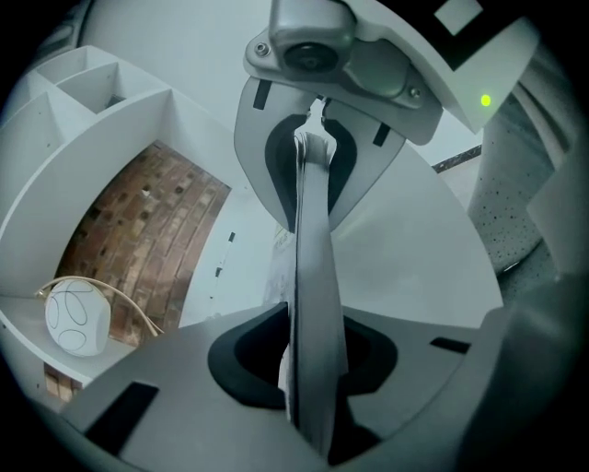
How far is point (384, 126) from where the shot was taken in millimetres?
52

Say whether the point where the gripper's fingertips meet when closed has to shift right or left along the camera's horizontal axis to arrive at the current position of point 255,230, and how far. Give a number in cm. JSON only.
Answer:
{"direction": "left", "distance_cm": 11.7}

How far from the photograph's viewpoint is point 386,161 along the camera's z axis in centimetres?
6.4

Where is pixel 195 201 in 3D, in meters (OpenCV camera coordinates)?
(-0.434, -0.145, 0.521)

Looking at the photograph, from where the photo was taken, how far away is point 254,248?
325 millimetres

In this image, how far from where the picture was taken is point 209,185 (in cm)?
59.1

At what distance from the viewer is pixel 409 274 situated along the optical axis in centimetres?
9.9

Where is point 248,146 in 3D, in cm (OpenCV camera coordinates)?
(-2.7, -5.1, 7.0)

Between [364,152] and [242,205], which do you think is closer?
[364,152]

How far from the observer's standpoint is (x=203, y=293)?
381 millimetres

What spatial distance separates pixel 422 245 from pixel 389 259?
0.034 m

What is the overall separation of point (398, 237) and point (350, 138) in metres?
0.111

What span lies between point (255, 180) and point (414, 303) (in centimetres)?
15.5

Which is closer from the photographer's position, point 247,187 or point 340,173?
point 340,173

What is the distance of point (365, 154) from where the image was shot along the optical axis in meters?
0.065

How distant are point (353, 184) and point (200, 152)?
64.6 centimetres

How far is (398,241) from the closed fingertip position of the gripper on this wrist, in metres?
0.107

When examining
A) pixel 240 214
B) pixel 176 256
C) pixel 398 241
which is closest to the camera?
pixel 398 241

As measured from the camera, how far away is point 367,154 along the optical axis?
6.4 cm

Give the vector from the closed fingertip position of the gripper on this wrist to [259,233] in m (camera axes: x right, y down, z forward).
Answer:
(-0.100, -0.056, 0.235)

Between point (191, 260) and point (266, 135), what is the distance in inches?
21.89

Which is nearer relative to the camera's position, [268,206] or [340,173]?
[340,173]

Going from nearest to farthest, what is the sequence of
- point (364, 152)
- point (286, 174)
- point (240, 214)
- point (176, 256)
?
point (364, 152) → point (286, 174) → point (176, 256) → point (240, 214)

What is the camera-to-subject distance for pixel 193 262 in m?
0.451

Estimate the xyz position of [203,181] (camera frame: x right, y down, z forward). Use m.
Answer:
(-0.439, -0.257, 0.574)

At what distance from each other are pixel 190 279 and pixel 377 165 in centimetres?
59.0

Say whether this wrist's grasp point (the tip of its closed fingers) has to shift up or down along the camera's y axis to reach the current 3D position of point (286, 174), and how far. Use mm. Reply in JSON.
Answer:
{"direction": "up", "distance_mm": 95}
